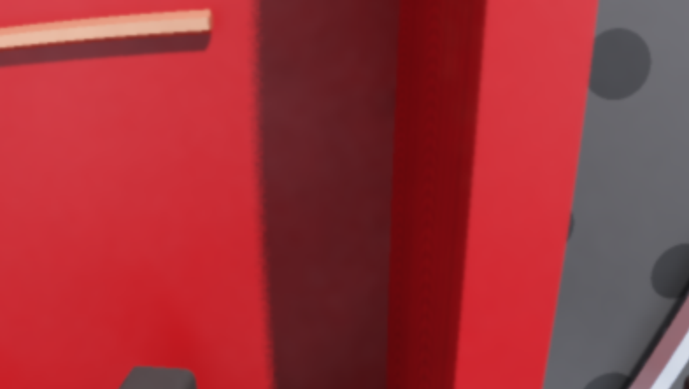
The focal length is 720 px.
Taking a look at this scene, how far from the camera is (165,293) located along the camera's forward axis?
107mm

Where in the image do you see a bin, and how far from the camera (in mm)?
(149, 181), 100 mm

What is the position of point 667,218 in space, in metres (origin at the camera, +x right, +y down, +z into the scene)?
(0.051, 0.004, 0.107)

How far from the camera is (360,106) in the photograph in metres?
0.096

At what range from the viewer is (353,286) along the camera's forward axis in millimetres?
107

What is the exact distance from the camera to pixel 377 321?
11.0 centimetres

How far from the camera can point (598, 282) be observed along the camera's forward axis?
11.1 cm

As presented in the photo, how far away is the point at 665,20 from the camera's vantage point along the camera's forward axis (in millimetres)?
94

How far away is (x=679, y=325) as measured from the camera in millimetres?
110

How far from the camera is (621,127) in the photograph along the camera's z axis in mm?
101
